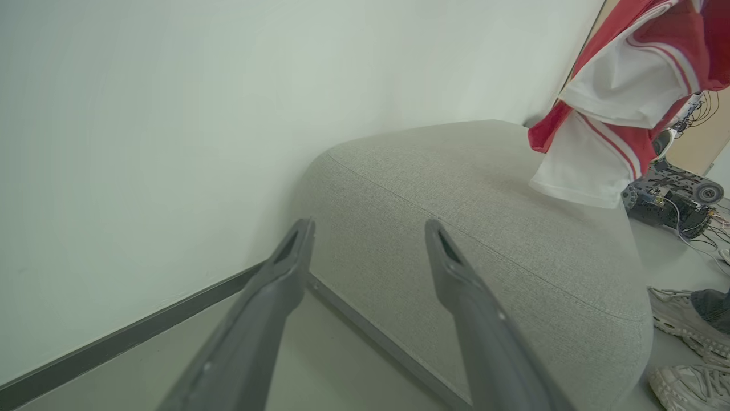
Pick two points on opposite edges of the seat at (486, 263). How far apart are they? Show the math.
Real span ≈ 50.7 cm
Endpoints: (325, 151), (641, 370)
Span in pixels = √((641 - 325)² + (370 - 151)²) = 384 px
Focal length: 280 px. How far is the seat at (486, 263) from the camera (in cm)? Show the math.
Distance from the camera = focal length · real span / span in pixels = 280 · 50.7 / 384 = 37.0 cm
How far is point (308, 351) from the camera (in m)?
0.497
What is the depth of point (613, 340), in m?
0.282
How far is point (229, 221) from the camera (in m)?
0.467
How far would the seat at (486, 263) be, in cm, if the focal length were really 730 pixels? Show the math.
Distance from the camera = focal length · real span / span in pixels = 730 · 50.7 / 384 = 96.4 cm
